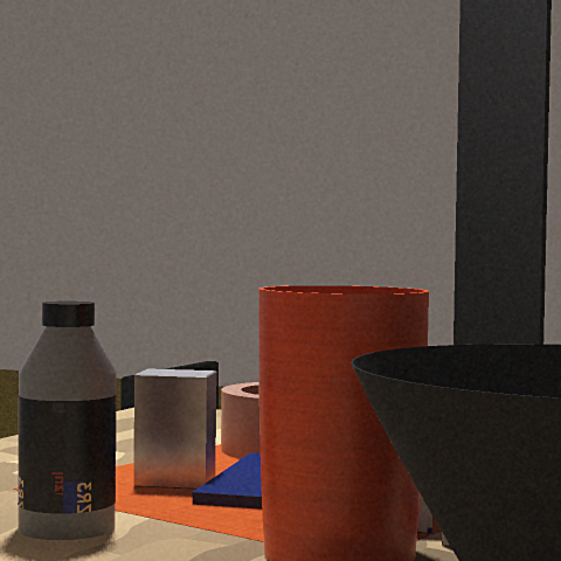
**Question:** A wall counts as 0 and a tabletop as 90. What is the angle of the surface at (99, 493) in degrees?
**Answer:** 0

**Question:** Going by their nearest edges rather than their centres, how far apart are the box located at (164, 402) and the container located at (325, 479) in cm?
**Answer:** 12.9

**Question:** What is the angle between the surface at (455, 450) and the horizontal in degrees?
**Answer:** 61

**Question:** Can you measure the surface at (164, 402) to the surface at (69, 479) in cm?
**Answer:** 14.2

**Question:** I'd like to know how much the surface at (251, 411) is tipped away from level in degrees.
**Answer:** 90

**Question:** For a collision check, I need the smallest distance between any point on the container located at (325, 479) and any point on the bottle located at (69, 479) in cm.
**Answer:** 9.2

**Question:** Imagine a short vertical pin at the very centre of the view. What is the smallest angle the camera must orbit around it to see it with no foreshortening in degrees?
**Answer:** 2

